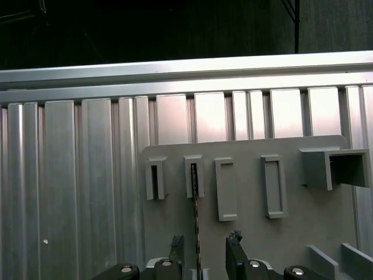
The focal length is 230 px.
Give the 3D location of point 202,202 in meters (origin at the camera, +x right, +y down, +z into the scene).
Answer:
(0.017, 0.059, 0.229)

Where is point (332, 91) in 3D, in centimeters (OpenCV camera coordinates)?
(15.5, -5.4, 24.0)

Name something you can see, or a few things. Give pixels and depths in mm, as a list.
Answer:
- fixture (291, 245): 228 mm

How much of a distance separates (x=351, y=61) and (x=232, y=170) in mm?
171

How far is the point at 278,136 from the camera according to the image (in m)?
0.238

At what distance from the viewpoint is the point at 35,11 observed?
110.8cm

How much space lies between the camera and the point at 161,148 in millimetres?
232

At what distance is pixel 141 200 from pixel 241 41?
104.7 centimetres

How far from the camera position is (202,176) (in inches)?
8.34

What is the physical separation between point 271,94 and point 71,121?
21.1 cm

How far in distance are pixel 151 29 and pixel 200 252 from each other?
1095mm

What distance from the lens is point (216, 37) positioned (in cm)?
108.3

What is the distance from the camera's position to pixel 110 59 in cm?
108.7

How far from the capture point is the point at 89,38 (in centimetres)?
109.6

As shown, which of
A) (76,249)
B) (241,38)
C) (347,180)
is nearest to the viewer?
(347,180)

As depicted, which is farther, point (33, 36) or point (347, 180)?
point (33, 36)

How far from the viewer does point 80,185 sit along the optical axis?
0.238 m

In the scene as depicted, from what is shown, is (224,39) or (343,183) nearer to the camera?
(343,183)
